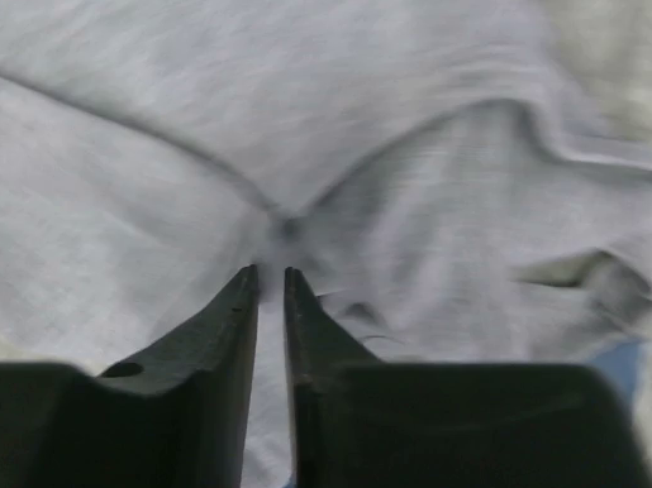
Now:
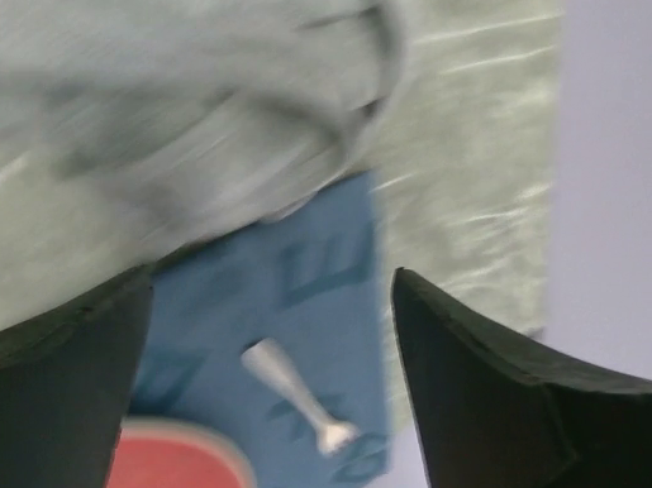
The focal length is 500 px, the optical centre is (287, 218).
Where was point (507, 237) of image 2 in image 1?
out of view
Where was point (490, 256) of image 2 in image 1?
out of view
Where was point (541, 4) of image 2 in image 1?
out of view
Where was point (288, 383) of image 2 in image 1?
out of view
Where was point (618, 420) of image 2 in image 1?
on the gripper
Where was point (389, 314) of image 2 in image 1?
hidden
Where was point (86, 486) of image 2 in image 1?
on the gripper
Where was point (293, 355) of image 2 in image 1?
hidden
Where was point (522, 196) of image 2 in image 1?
out of view
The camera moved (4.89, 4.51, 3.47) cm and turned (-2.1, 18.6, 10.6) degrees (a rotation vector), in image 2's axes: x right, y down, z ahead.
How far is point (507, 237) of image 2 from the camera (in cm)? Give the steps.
In image 1: out of view, so can't triangulate
Depth ≈ 33.4 cm
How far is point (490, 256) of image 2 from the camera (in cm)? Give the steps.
In image 1: out of view, so can't triangulate
Depth ≈ 33.4 cm
